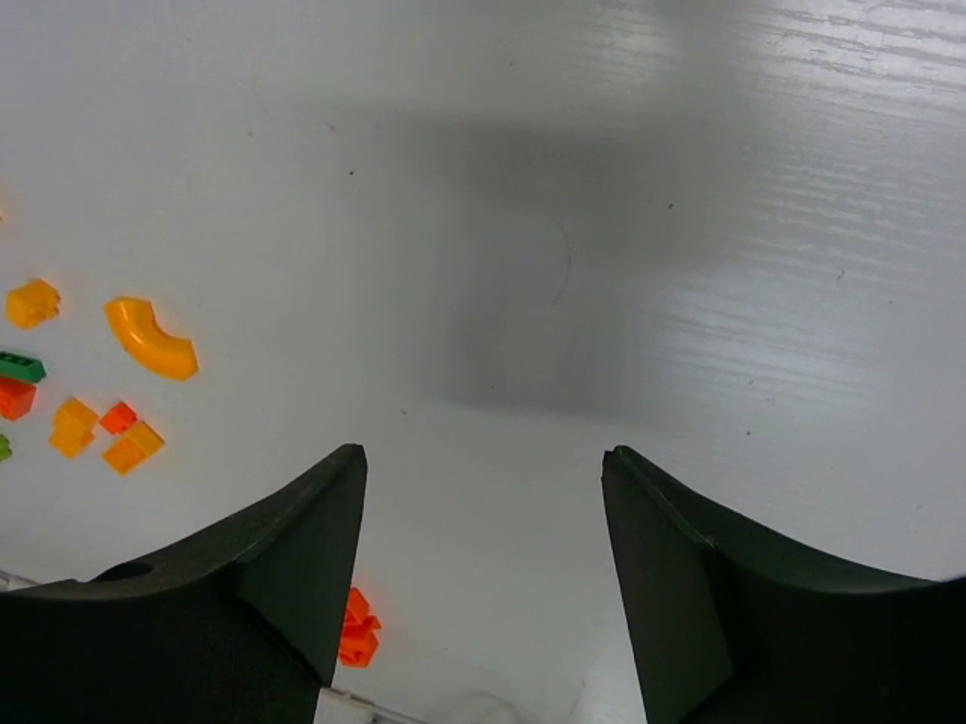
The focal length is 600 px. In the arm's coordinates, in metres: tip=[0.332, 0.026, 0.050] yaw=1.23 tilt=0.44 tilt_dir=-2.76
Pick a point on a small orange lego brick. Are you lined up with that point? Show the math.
Small orange lego brick: at (32, 305)
Going straight down, the gripper lands at: (542, 336)
Gap right in the picture ≈ -0.221 m
Gap up in the picture ≈ -0.011 m, after correcting for the viewing angle (in raw pixels, the point is above the landing spot)
Picture right, in the arm's axes = (cos(yaw), sin(yaw)) = (cos(1.23), sin(1.23)) = (0.334, 0.942)
Picture up, in the arm's axes = (-sin(yaw), cos(yaw)) = (-0.942, 0.334)
Move = gap right × picture right + gap up × picture up = -0.221 × (0.334, 0.942) + (-0.011) × (-0.942, 0.334) = (-0.063, -0.212) m
Goal = tip + move = (0.332, 0.026) + (-0.063, -0.212) = (0.269, -0.186) m
Length of the move = √((-0.063)² + (-0.212)²) = 0.221 m
Lined up (within 0.02 m)? 0.221 ≥ 0.02, so no
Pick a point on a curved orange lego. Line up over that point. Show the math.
Curved orange lego: at (162, 353)
Going straight down, the gripper lands at: (542, 336)
Gap right in the picture ≈ -0.164 m
Gap up in the picture ≈ -0.028 m
Picture right, in the arm's axes = (cos(yaw), sin(yaw)) = (cos(1.23), sin(1.23)) = (0.334, 0.942)
Picture up, in the arm's axes = (-sin(yaw), cos(yaw)) = (-0.942, 0.334)
Move = gap right × picture right + gap up × picture up = -0.164 × (0.334, 0.942) + (-0.028) × (-0.942, 0.334) = (-0.028, -0.164) m
Goal = tip + move = (0.332, 0.026) + (-0.028, -0.164) = (0.304, -0.138) m
Length of the move = √((-0.028)² + (-0.164)²) = 0.166 m
Lined up before moving (within 0.02 m)? 0.166 ≥ 0.02, so no
